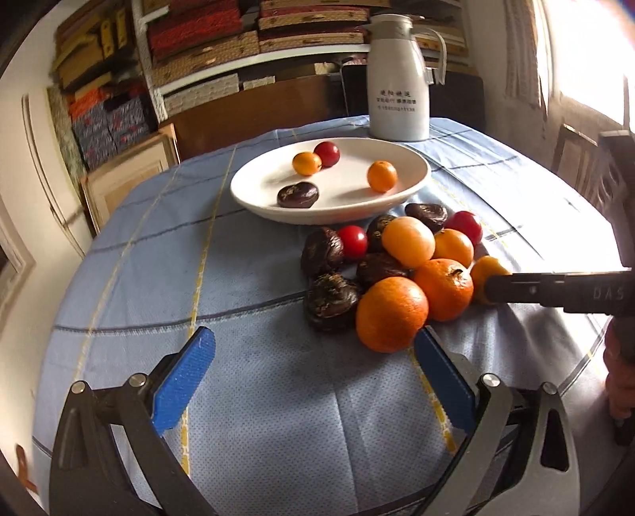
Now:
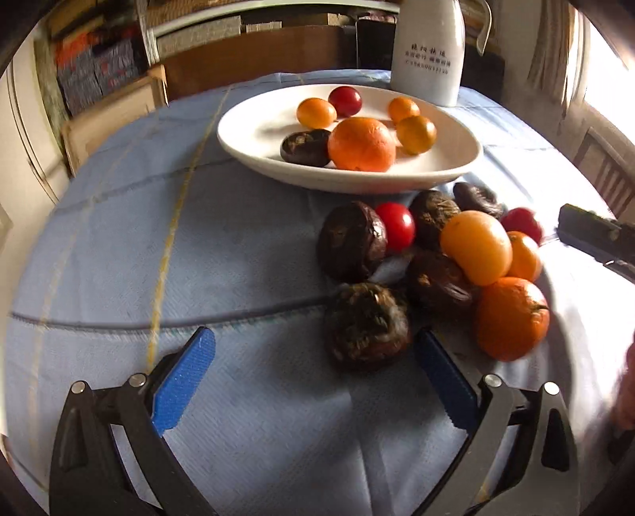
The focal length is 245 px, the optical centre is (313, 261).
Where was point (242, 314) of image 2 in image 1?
[254, 306]
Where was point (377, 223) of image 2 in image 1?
[335, 238]
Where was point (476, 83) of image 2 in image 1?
[458, 108]
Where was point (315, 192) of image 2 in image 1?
[303, 227]
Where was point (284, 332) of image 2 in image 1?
[282, 312]
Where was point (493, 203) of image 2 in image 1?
[437, 214]
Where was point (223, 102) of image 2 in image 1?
[231, 160]
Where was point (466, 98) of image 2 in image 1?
[438, 128]
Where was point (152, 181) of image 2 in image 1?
[181, 227]
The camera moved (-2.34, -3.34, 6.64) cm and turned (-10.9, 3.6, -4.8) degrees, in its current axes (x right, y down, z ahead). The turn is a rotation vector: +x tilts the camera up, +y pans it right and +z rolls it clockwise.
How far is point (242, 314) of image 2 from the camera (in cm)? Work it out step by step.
Match in image 1: (254, 306)
Lens distortion: small
Corrected for the turn = (254, 306) rotated by (10.9, -3.6, 4.8) degrees = (237, 254)
Shift in y = 254 - 314 = -60 px
Pixels from centre = 254 - 261 = -7 px
Depth = (focal length * move down - pixels from centre * move ahead) / shift = (245 * (-3.34) - (-7) * 6.64) / (-60) = (-818.3 - (-46.48)) / (-60) = -771.82 / (-60) = 12.9 cm
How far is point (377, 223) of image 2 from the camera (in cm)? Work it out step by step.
Match in image 1: (335, 238)
Lens distortion: small
Corrected for the turn = (335, 238) rotated by (10.9, -3.6, 4.8) degrees = (324, 191)
Shift in x = 324 - 377 = -53 px
Pixels from centre = 324 - 313 = 11 px
Depth = (focal length * move right - pixels from centre * move ahead) / shift = (245 * (-2.34) - 11 * 6.64) / (-53) = (-573.3 - 73.04) / (-53) = -646.34 / (-53) = 12.2 cm
